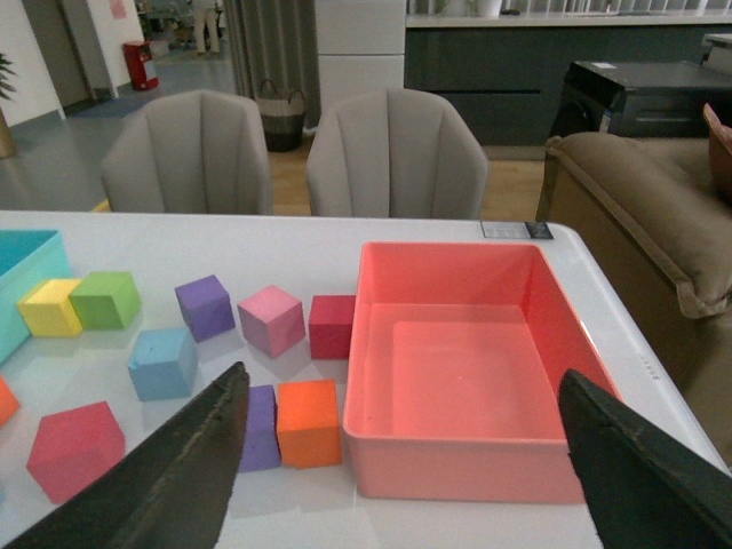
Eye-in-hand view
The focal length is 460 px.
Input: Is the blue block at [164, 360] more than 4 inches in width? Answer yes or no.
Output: No
